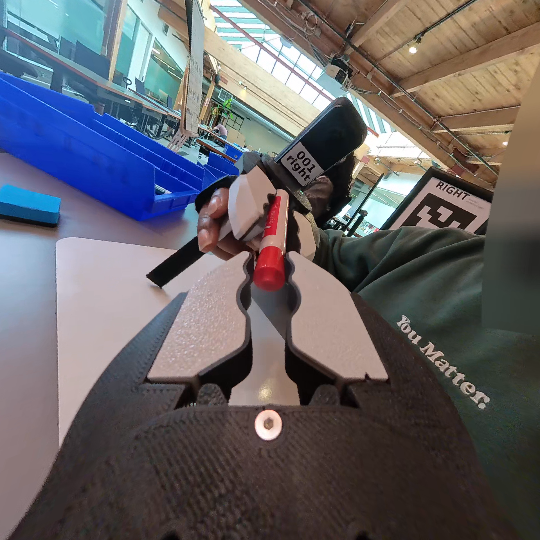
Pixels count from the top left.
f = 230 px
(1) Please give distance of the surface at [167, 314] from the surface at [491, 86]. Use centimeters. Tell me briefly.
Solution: Approximately 527 centimetres.
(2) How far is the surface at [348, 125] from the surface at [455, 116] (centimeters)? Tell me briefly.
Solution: Somewhere around 598 centimetres.
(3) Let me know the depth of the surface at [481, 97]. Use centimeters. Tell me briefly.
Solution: 356 centimetres, roughly.
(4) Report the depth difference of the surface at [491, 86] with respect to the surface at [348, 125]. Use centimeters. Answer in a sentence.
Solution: My estimate is 307 centimetres.
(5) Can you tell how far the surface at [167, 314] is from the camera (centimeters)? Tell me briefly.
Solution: Around 8 centimetres.
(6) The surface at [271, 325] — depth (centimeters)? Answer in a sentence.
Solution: It's 33 centimetres away.
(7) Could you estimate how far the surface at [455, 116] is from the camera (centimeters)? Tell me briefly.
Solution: Somewhere near 425 centimetres.
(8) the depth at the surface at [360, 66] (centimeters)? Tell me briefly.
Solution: Maybe 407 centimetres.
